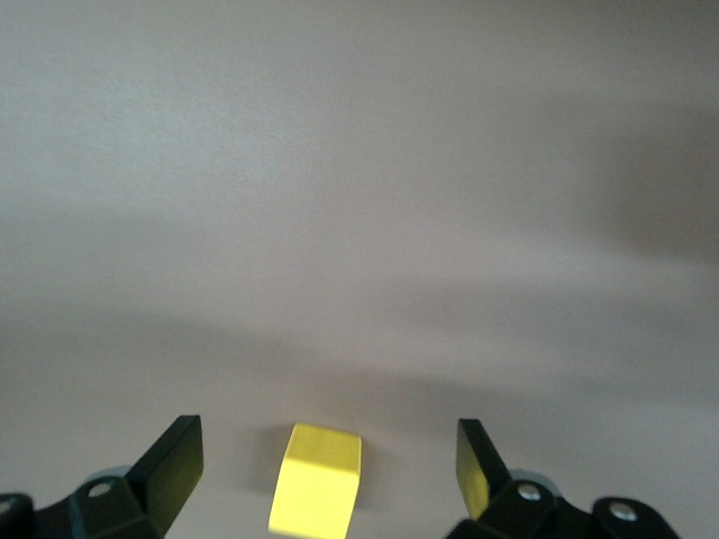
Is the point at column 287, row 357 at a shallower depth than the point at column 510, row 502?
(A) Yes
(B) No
B

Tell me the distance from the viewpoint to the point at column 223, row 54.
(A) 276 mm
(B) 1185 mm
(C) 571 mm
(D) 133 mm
A

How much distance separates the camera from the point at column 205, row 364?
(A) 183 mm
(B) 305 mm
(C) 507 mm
B

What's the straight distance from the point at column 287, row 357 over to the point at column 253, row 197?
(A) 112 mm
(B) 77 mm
A

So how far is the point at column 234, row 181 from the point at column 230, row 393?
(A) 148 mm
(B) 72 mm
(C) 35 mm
A

